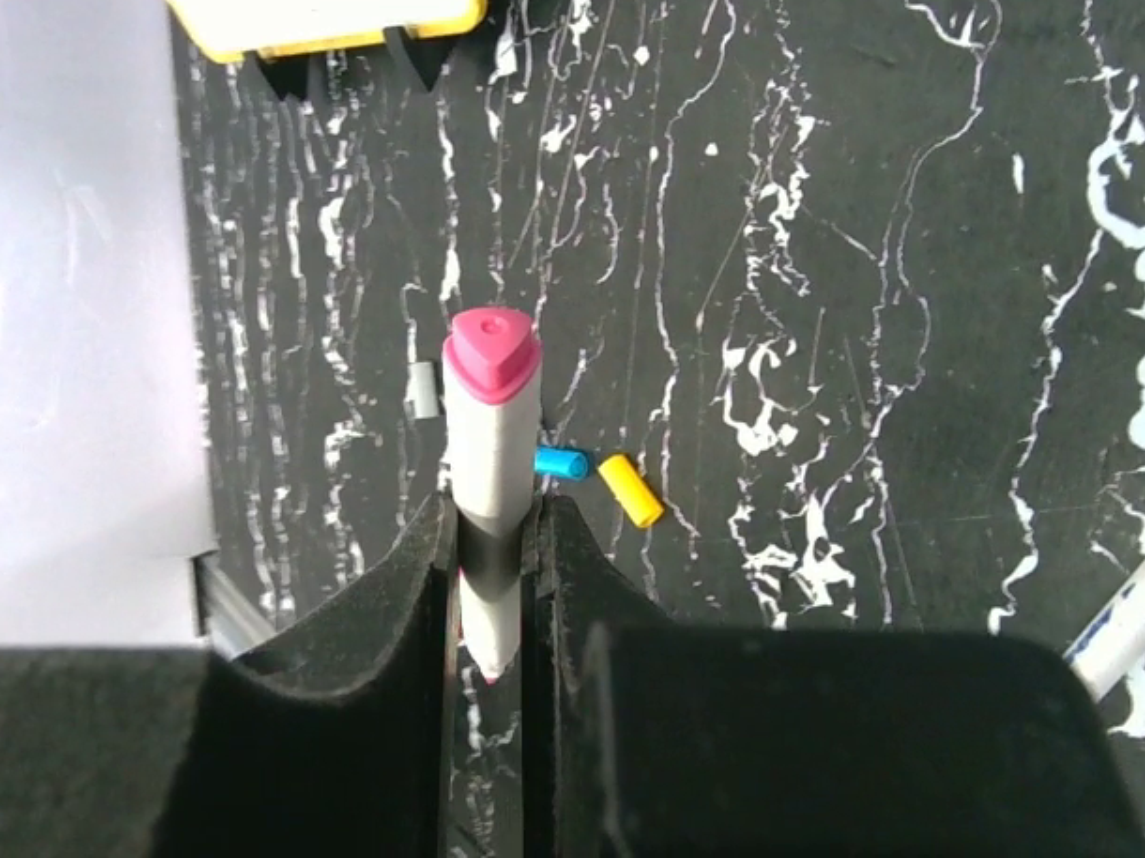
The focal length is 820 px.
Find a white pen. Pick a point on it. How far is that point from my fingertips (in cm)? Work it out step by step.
Where the fingertips would meet: pixel (500, 510), depth ≈ 14.9 cm
White pen: pixel (492, 346), depth ≈ 10.8 cm
Ahead = object depth − fingertip depth = 10.8 − 14.9 = -4.1 cm
Right of the fingertips ≈ 0.1 cm
Down from the fingertips ≈ -2.6 cm
Distance = √(ahead² + right² + down²) = √((-4.1)² + 0.1² + (-2.6)²) = 4.9 cm
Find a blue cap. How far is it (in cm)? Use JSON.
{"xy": [558, 462], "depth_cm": 36.6}
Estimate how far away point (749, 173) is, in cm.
27.7
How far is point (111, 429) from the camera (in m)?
0.72
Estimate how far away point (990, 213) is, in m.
0.22
